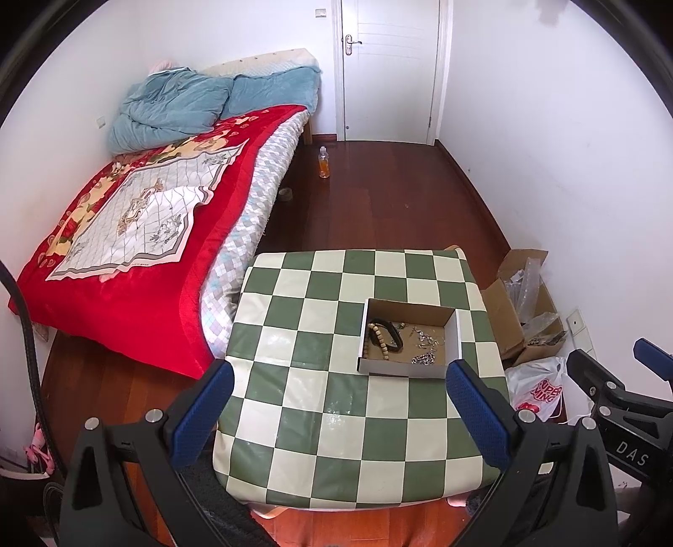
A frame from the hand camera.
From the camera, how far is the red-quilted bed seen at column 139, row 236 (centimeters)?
68.0cm.
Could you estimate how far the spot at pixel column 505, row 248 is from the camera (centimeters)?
Looks like 121.7cm.
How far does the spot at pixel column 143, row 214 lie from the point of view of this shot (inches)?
I'd say 30.4in.
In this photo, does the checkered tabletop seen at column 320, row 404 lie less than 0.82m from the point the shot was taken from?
yep
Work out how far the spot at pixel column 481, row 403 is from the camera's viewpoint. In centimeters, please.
Approximately 7.7cm.
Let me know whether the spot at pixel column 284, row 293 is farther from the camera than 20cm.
yep
